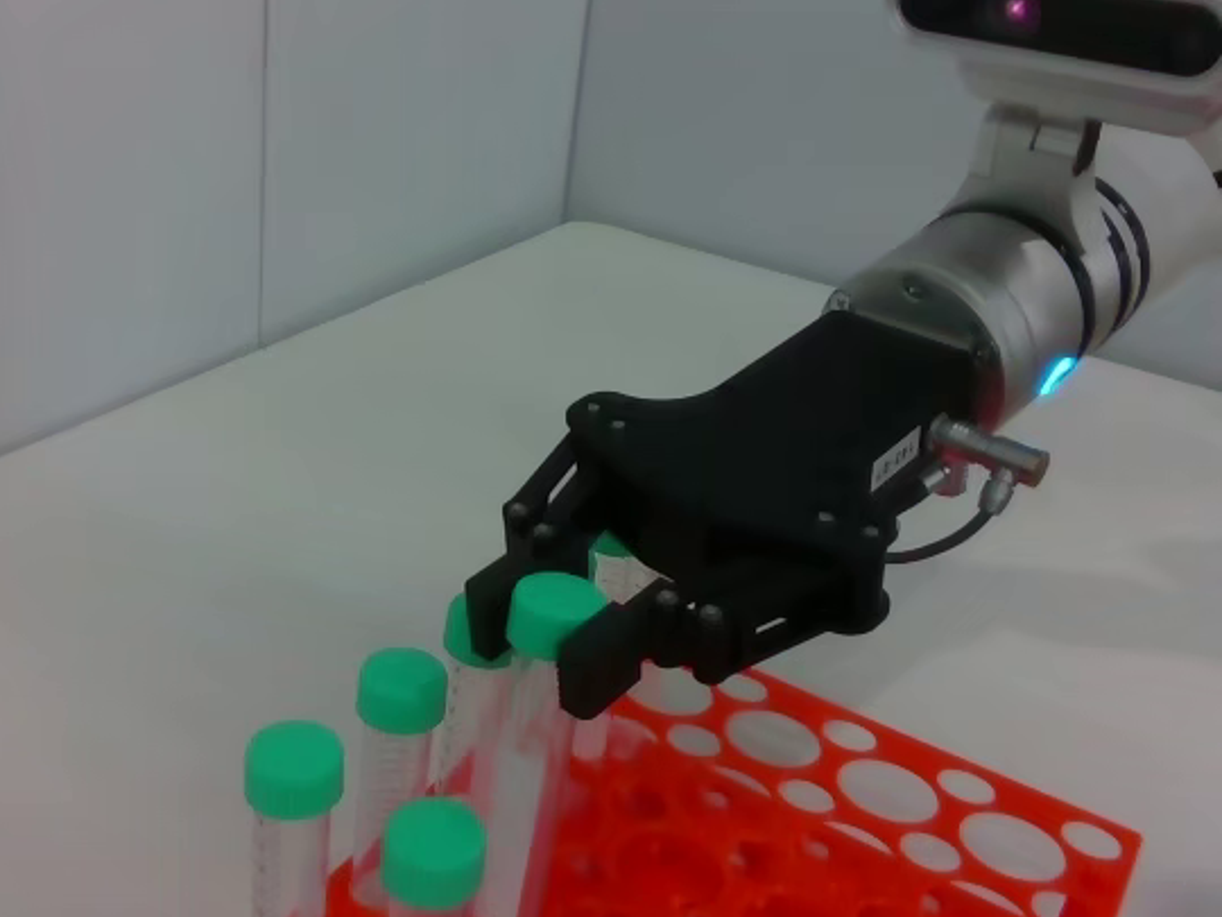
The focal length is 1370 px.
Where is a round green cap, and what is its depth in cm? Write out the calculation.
Location: (295, 759)
Edges: (245, 769), (342, 769)
Size in the image = 342 - 245 = 97 px
Actual size ≈ 2.0 cm
Depth = focal length * actual size / size in the image = 1370 * 2.0 / 97 = 28.2 cm
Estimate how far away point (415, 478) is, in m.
0.657
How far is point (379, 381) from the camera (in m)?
0.750
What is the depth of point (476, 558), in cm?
59.8
